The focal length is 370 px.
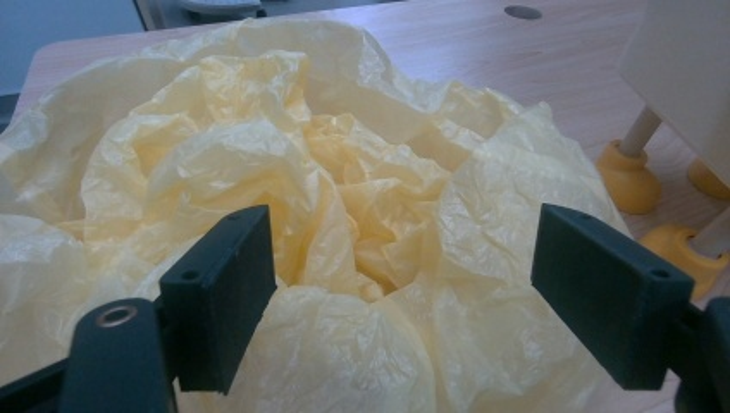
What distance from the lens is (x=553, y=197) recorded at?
0.140 meters

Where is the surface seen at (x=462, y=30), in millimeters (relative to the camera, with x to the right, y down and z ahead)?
(115, -207, 437)

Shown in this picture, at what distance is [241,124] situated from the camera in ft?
0.472

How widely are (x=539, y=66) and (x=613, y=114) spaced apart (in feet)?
0.305

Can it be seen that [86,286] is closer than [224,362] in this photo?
No

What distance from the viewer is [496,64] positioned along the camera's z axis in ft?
1.239

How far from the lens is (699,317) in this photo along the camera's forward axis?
6.2 centimetres

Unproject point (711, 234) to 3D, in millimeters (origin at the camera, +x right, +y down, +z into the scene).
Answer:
(177, 15, 189)

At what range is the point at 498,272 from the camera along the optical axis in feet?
0.430

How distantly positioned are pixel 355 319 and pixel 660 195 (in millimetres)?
235

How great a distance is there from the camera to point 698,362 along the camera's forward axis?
0.060 metres

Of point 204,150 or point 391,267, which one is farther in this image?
point 391,267

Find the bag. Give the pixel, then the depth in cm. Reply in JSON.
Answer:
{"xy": [345, 226], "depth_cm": 16.2}

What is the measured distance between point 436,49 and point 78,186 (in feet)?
1.137

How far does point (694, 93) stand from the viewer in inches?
6.33

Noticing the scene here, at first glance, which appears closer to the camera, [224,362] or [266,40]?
[224,362]

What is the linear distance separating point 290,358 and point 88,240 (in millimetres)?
98

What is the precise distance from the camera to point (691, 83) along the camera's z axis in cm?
16.2
